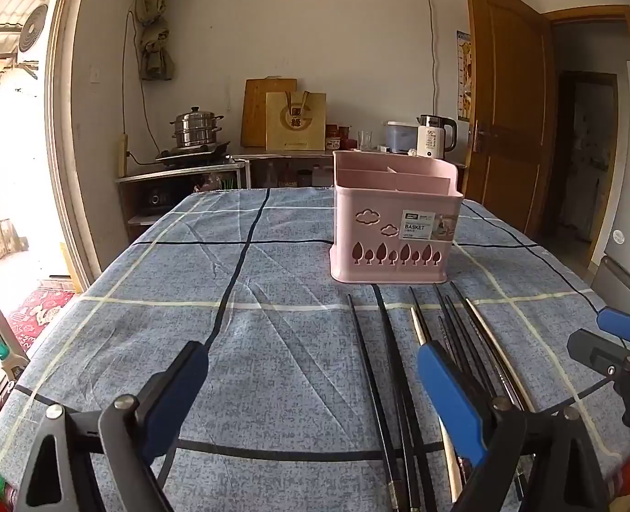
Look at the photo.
> How far is point (x=237, y=238) from me, looking through this camera? Round it. Use a full sentence.
Point (x=237, y=238) has a depth from the camera of 42 cm.
> How far is the tablecloth at (x=224, y=340) from me, looking through this camera? Round it. Use a full sentence.
The tablecloth at (x=224, y=340) has a depth from the camera of 23 cm.
> How far is point (x=207, y=456) from me, looking through this camera? Round it. Use a full sentence.
Point (x=207, y=456) has a depth from the camera of 13 cm.
> How far is point (x=350, y=30) from me, looking through this camera? Round it. Use a full sentence.
Point (x=350, y=30) has a depth from the camera of 131 cm.
> How far is point (x=250, y=26) from me, looking through this camera? Round it. Use a full sentence.
Point (x=250, y=26) has a depth from the camera of 127 cm.
